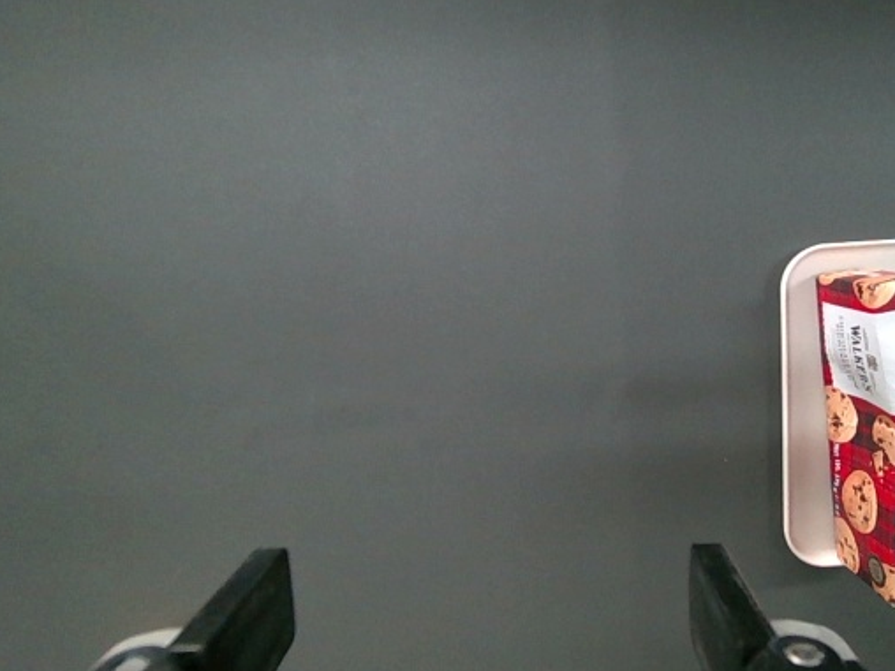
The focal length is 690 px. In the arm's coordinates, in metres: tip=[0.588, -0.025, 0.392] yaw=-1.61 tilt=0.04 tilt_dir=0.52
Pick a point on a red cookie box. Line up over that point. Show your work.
Red cookie box: pixel (876, 324)
Going straight down, the gripper lands at: (529, 334)
Offset right in the picture: about 0.233 m
Offset up in the picture: about 0.015 m
Picture right, in the arm's axes = (cos(yaw), sin(yaw)) = (cos(-1.61), sin(-1.61)) = (-0.039, -0.999)
Picture up, in the arm's axes = (-sin(yaw), cos(yaw)) = (0.999, -0.039)
Move = offset right * picture right + offset up * picture up = 0.233 * (-0.039, -0.999) + 0.015 * (0.999, -0.039) = (0.006, -0.233) m
New position = tip + move = (0.588, -0.025) + (0.006, -0.233) = (0.594, -0.258) m
Length of the move = sqrt(0.006^2 + (-0.233)^2) = 0.233 m
Lined up before moving (within 0.02 m)? 0.233 >= 0.02, so no
